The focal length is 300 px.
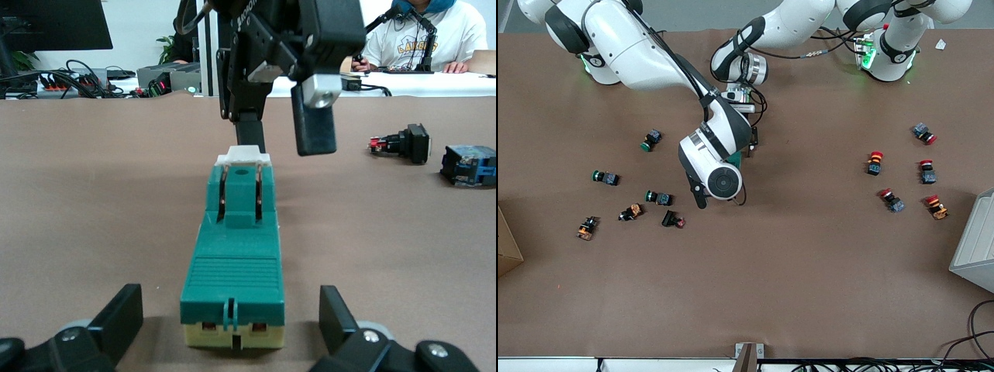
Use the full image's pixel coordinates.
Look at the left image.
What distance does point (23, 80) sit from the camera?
0.868m

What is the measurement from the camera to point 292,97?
18.4 centimetres

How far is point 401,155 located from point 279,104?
32.6 centimetres

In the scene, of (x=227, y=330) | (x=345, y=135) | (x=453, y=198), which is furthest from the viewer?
(x=345, y=135)

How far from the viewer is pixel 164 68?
84.3 cm

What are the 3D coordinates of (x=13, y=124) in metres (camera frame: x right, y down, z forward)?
(-0.389, -0.105, 0.488)

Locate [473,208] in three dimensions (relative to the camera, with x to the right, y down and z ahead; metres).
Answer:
(0.185, 0.016, 0.248)

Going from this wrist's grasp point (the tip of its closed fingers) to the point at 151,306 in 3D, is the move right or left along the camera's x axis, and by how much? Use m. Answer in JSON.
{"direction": "left", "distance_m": 0.042}

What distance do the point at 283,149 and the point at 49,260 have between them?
27.0 centimetres

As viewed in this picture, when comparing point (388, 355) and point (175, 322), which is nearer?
point (388, 355)

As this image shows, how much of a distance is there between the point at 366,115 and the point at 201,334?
1.677 feet

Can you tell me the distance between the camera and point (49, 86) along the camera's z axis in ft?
2.381

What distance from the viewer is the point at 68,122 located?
50.3cm

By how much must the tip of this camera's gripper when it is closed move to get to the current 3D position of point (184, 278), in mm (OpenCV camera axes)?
(-29, -10, 12)

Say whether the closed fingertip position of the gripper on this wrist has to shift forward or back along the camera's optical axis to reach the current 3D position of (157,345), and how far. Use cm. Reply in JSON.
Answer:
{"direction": "back", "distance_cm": 2.7}

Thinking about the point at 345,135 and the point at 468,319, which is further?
the point at 345,135

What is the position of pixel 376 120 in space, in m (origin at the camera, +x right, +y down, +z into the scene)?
(0.215, -0.118, 0.512)

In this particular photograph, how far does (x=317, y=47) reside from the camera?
15.3 cm

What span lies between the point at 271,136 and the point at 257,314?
336mm

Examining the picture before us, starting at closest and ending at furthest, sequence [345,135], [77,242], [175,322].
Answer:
[175,322] → [77,242] → [345,135]

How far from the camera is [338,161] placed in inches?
13.45

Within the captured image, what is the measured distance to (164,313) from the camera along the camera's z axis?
153mm

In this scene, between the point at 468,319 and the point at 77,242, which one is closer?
the point at 468,319

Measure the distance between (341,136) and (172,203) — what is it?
0.916 ft

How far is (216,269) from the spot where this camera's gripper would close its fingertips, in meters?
0.036

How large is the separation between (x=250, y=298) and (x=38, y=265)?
0.146 meters

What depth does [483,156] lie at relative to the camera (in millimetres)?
276
